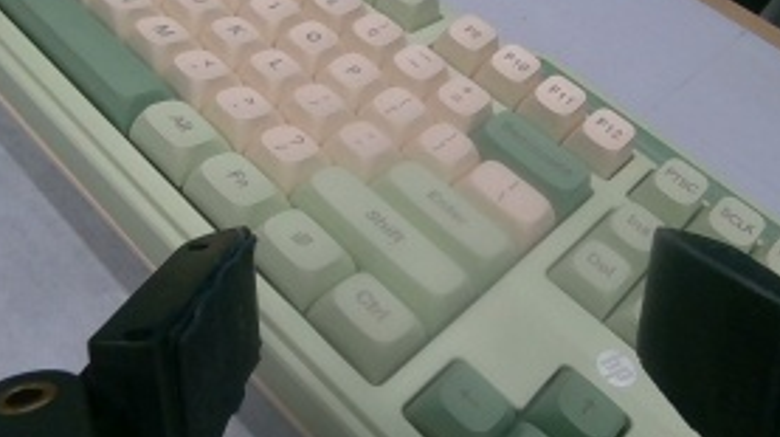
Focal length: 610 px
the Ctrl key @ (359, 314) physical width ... 2.2 cm.
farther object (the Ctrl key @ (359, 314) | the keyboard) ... The keyboard.
